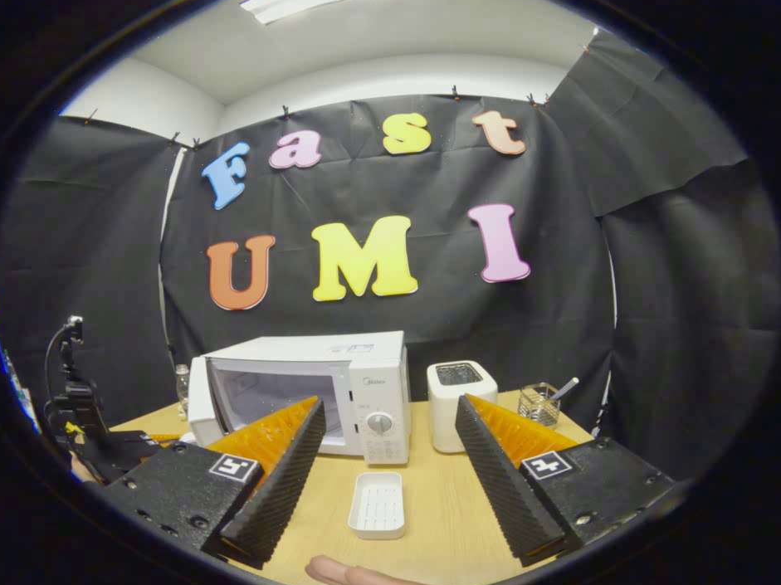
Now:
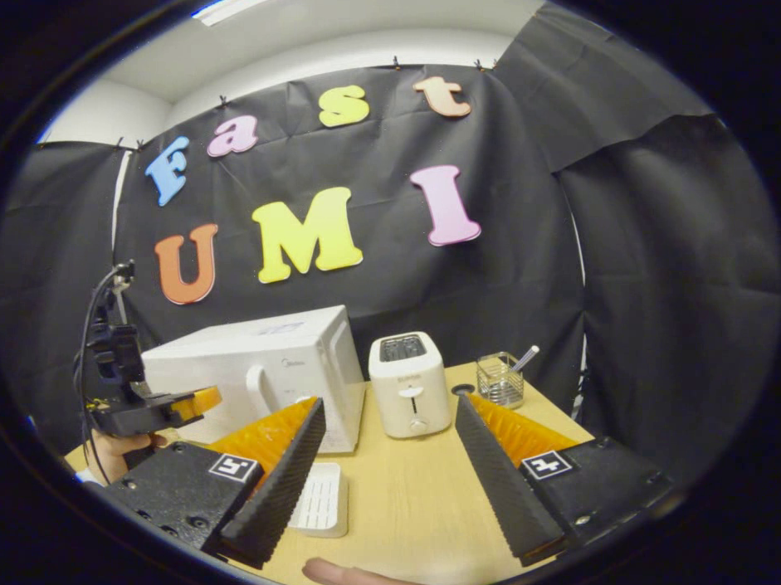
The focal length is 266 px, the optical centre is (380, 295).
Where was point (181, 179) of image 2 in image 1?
[239, 186]
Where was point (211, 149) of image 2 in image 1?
[273, 160]
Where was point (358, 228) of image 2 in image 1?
[415, 258]
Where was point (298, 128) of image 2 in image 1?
[361, 151]
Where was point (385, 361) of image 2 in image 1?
[444, 384]
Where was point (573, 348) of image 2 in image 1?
[599, 383]
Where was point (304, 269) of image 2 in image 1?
[359, 291]
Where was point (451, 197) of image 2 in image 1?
[506, 237]
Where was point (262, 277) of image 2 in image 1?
[317, 295]
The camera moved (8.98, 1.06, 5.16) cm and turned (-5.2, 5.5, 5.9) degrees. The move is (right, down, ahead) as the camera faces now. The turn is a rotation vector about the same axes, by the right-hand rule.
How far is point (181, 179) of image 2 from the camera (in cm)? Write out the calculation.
Same point in image 1: (239, 186)
Lens distortion: too large to triangulate
Estimated depth ≈ 78.5 cm
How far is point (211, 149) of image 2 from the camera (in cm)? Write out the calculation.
Same point in image 1: (273, 160)
Lens distortion: too large to triangulate
Estimated depth ≈ 78.6 cm
